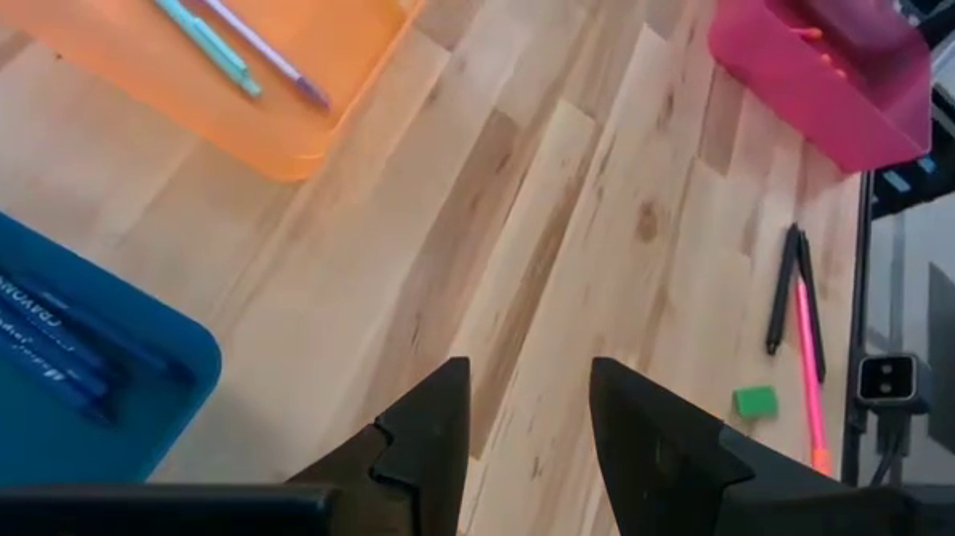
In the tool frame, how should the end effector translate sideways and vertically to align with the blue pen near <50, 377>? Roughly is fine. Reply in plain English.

It's 21 cm left and 6 cm down in the gripper's frame.

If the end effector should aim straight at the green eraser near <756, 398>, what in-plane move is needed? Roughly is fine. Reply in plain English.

Roughly 20 cm right and 17 cm down.

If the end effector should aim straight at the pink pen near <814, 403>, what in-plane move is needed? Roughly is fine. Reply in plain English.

Roughly 27 cm right and 19 cm down.

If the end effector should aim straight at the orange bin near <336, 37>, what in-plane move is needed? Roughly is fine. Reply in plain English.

Roughly 11 cm left and 10 cm up.

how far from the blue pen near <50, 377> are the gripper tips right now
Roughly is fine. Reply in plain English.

24 cm away.

